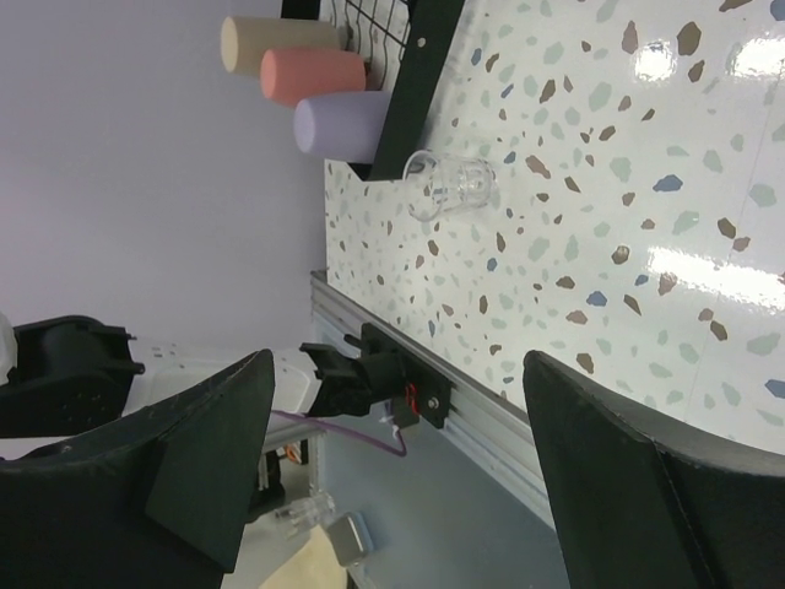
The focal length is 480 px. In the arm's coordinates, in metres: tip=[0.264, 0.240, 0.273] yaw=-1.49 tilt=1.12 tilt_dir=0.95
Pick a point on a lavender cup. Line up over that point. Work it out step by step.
Lavender cup: pixel (337, 123)
Going straight down, the gripper lands at: (767, 272)
Offset right in the picture ~ -0.337 m
Offset up in the picture ~ 0.105 m
Picture right, in the arm's axes = (cos(yaw), sin(yaw)) = (cos(-1.49), sin(-1.49)) = (0.081, -0.997)
Picture up, in the arm's axes = (-sin(yaw), cos(yaw)) = (0.997, 0.081)
Move = offset right * picture right + offset up * picture up = -0.337 * (0.081, -0.997) + 0.105 * (0.997, 0.081) = (0.077, 0.344) m
Goal = tip + move = (0.264, 0.240) + (0.077, 0.344) = (0.341, 0.584) m
Distance to move = sqrt(0.077**2 + 0.344**2) = 0.353 m
Already lined up (within 0.02 m)? 0.353 >= 0.02, so no
